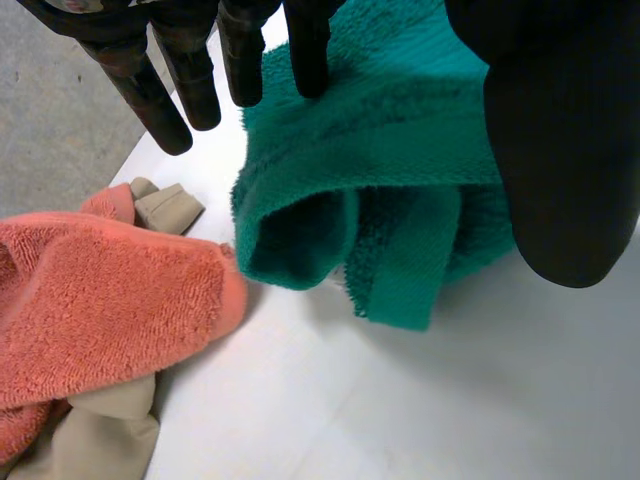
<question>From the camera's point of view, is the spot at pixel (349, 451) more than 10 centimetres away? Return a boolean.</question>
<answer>true</answer>
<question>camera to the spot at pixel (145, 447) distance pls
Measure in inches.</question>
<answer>around 8.0 inches</answer>
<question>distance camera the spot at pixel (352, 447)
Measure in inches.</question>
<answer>around 5.3 inches</answer>
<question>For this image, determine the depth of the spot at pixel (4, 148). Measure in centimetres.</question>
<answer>around 49.1 centimetres</answer>
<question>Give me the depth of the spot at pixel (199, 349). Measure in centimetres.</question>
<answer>around 20.4 centimetres</answer>
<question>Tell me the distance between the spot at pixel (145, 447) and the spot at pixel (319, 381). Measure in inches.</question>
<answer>around 4.4 inches</answer>
